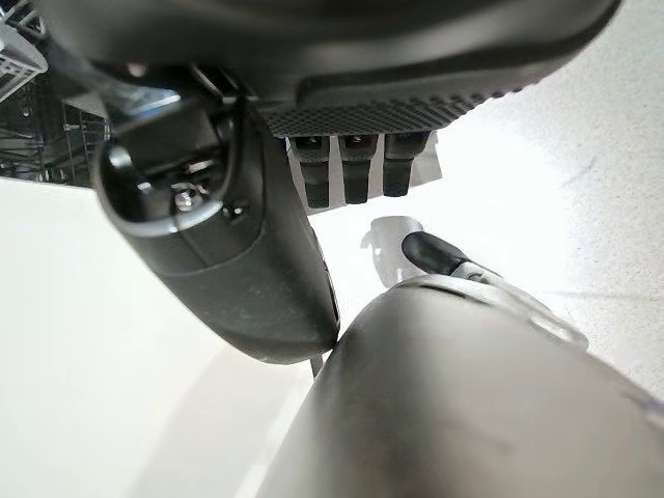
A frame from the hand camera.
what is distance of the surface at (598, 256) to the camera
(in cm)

52.6 cm.

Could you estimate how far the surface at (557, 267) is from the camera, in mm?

547 mm.

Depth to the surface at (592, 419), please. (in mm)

104 mm.

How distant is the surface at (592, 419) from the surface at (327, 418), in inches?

3.8 in.

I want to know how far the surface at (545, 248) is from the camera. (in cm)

55.3 cm.

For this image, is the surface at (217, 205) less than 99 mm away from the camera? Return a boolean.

True

